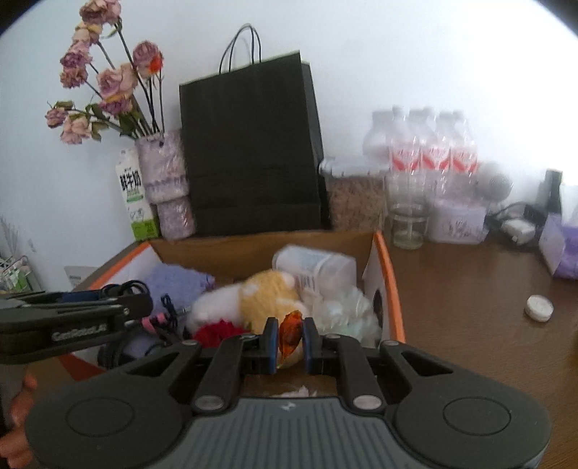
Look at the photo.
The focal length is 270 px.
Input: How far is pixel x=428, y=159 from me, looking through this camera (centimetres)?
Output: That's 41.9 centimeters.
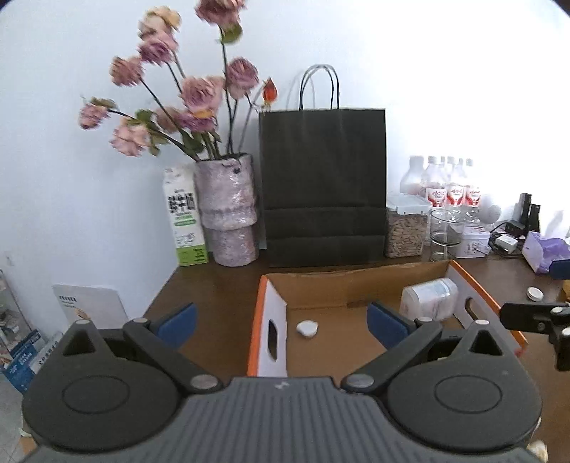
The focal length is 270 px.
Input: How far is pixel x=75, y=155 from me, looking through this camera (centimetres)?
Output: That's 61.9 centimeters.
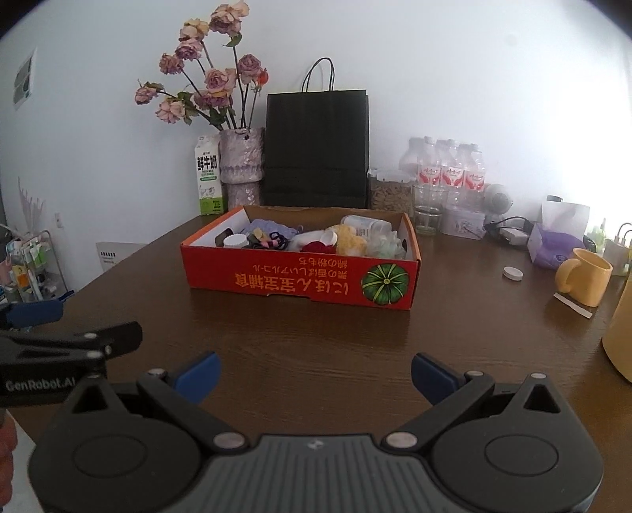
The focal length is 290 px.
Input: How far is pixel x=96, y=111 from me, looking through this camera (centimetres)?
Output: That's 80.5 centimeters.
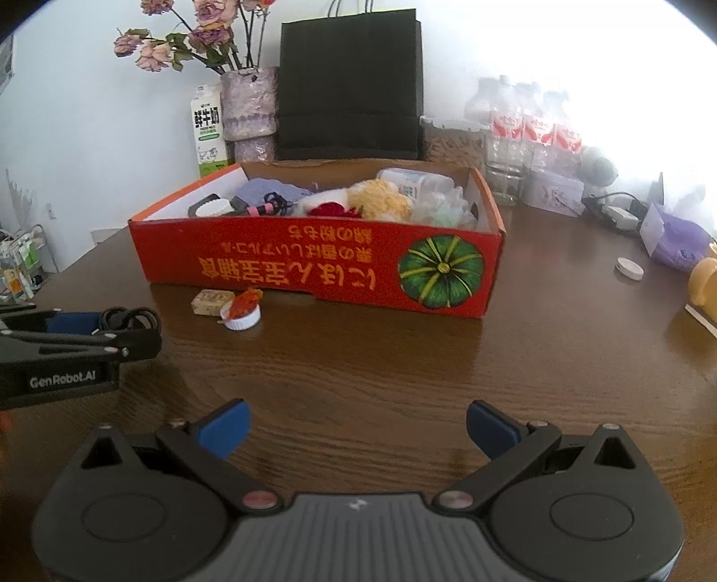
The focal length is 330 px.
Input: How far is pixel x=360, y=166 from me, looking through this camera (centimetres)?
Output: That's 39.8 centimeters.
